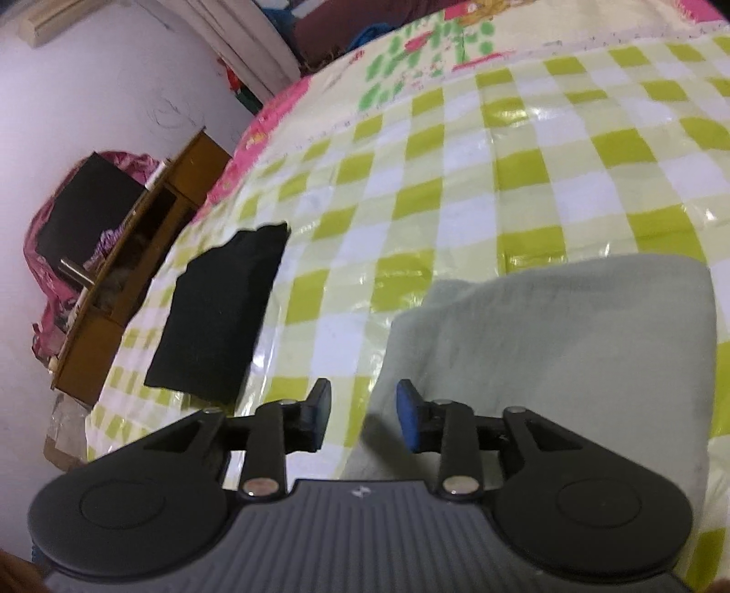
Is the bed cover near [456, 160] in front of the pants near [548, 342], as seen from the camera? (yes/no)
no

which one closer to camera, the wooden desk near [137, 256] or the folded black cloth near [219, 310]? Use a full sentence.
The nearer to the camera, of the wooden desk near [137, 256] and the folded black cloth near [219, 310], is the folded black cloth.

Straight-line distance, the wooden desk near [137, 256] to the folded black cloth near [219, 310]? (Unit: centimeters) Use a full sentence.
From the wooden desk near [137, 256] to the folded black cloth near [219, 310] it is 121.1 centimetres.

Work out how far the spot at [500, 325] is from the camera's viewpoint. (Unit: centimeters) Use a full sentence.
The scene depth at the spot at [500, 325] is 16.3 centimetres.

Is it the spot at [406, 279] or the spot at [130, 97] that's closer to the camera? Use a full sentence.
Between the spot at [406, 279] and the spot at [130, 97], the one that comes first in depth is the spot at [406, 279].

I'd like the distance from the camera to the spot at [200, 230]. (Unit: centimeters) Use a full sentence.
Relative to the camera, the spot at [200, 230] sits at a depth of 79.9 centimetres.

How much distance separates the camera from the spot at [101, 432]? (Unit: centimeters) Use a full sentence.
The spot at [101, 432] lies at roughly 57.7 centimetres from the camera.

